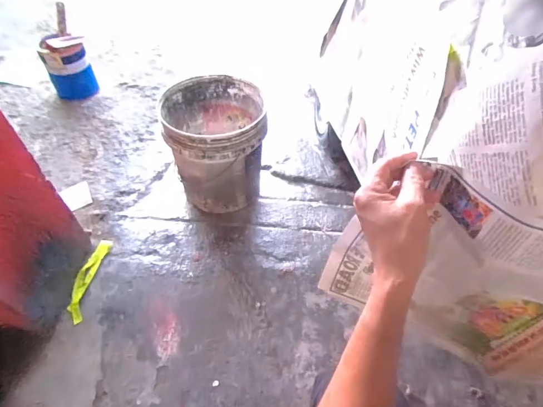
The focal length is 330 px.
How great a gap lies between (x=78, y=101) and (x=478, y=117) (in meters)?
1.385

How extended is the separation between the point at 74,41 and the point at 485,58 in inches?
54.85

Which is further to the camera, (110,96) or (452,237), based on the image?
(110,96)

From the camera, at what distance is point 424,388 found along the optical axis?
75.7 cm

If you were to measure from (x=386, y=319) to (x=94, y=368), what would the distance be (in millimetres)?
677

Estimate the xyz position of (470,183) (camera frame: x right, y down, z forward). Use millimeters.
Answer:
(199, -20, 332)

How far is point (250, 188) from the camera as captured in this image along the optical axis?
104.1 cm

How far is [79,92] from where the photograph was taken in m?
1.273

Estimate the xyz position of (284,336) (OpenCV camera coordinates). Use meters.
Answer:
(0.030, 0.318, 0.800)

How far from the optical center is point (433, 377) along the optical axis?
76.1cm

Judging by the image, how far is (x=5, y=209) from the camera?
0.617 meters

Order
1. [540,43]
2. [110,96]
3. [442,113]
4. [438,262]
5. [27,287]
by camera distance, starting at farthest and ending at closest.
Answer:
[110,96]
[27,287]
[438,262]
[442,113]
[540,43]

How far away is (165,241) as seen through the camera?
0.947m

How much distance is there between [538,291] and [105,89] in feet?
4.862

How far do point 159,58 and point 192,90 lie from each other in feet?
2.288

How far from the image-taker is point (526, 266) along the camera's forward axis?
33.5 cm

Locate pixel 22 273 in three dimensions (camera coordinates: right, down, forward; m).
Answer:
(-0.502, 0.142, 0.673)

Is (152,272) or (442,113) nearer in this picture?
(442,113)

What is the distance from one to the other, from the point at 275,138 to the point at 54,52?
0.819m

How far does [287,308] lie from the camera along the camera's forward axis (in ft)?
2.757

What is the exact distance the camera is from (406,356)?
77.9 cm

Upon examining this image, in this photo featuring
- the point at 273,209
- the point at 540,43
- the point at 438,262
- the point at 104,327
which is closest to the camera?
the point at 540,43

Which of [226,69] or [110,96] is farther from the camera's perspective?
[226,69]
